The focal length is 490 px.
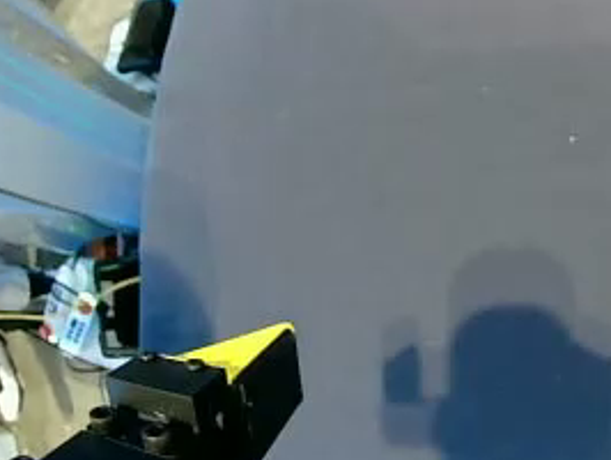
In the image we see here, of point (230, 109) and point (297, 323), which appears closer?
point (297, 323)

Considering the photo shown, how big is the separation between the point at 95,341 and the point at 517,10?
98.2cm

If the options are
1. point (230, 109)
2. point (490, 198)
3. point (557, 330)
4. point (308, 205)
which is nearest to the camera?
point (557, 330)

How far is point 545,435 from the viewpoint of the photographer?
0.751 ft

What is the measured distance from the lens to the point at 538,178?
9.70 inches

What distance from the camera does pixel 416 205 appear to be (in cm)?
27.5

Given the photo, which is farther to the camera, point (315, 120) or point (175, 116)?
point (175, 116)

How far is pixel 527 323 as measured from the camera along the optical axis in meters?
0.241

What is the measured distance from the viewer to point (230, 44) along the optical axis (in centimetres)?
35.2

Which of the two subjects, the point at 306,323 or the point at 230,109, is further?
the point at 230,109

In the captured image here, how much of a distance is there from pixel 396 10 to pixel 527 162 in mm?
138

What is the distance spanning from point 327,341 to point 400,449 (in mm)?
78

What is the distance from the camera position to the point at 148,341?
0.349m

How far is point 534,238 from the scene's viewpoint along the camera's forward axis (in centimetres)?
24.4

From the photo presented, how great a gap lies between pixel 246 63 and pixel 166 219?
0.419 ft

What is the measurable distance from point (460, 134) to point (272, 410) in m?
0.213

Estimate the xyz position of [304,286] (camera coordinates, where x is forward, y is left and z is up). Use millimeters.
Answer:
(299, 2, -34)

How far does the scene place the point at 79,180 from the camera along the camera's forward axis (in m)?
0.656

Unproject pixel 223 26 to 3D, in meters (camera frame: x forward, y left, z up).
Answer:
(0.359, 0.073, 0.154)

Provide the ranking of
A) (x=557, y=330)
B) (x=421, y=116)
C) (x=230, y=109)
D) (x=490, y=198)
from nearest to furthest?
(x=557, y=330) < (x=490, y=198) < (x=421, y=116) < (x=230, y=109)

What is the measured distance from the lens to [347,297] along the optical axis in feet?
0.940

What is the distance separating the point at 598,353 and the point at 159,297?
0.958 ft

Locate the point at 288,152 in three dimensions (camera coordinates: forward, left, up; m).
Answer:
(0.316, 0.012, 0.049)
